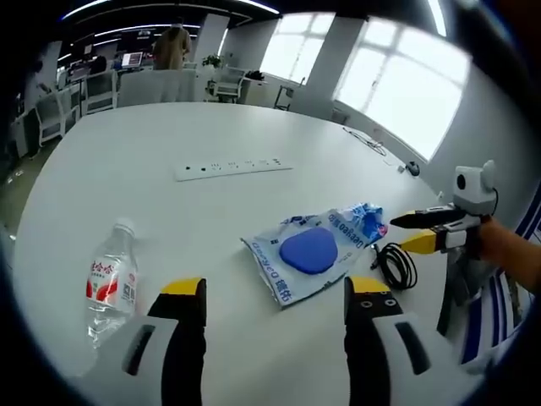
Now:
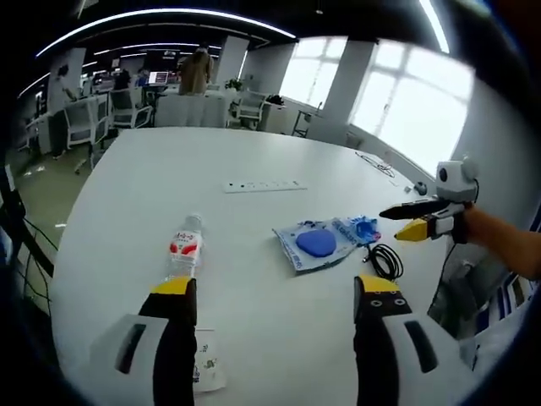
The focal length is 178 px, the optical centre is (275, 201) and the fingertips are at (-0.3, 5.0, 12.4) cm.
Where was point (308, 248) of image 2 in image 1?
[299, 262]
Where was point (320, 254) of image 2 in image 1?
[316, 269]
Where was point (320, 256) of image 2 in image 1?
[316, 273]
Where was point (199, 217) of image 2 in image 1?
[129, 229]
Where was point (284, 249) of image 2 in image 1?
[261, 271]
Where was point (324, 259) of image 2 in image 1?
[321, 276]
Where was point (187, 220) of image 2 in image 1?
[113, 232]
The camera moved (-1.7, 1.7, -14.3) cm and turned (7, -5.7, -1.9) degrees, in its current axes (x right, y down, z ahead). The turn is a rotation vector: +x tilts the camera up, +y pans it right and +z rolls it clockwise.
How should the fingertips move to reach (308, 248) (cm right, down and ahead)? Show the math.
Match in image 1: (299, 262)
Lens distortion: small
Without the rotation = (299, 262) rotated by (-7, 5.7, 1.9) degrees = (317, 290)
Parallax in y = 290 − 248 = 42 px
Pixels from centre = 290 − 201 = 89 px
Depth = (focal length × move down − pixels from centre × move ahead) ÷ parallax = (178 × 1.7 − 89 × (-14.3)) ÷ 42 = (302.6 − (-1272.7)) ÷ 42 = 1575.3 ÷ 42 = 37.5 cm
Right of the camera ≈ 7.3 cm
Down from the camera ≈ 10.2 cm
From the fingertips = (right, down, depth) − fingertips = (7.3, 10.2, 37.5) − (-0.3, 5.0, 12.4) = (7.6, 5.2, 25.1) cm
Between the fingers? no
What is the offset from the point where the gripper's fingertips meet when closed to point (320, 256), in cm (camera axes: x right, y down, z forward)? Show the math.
Match in image 1: (316, 273)
Lens distortion: small
Without the rotation = (316, 273) rotated by (-7, 5.7, 1.9) degrees = (335, 304)
Parallax in y = 304 − 256 = 48 px
Pixels from centre = 304 − 201 = 103 px
Depth = (focal length × move down − pixels from centre × move ahead) ÷ parallax = (178 × 1.7 − 103 × (-14.3)) ÷ 48 = (302.6 − (-1472.9)) ÷ 48 = 1775.5 ÷ 48 = 37.0 cm
Right of the camera ≈ 9.9 cm
Down from the camera ≈ 12.2 cm
From the fingertips = (right, down, depth) − fingertips = (9.9, 12.2, 37.0) − (-0.3, 5.0, 12.4) = (10.2, 7.2, 24.6) cm
Between the fingers? no
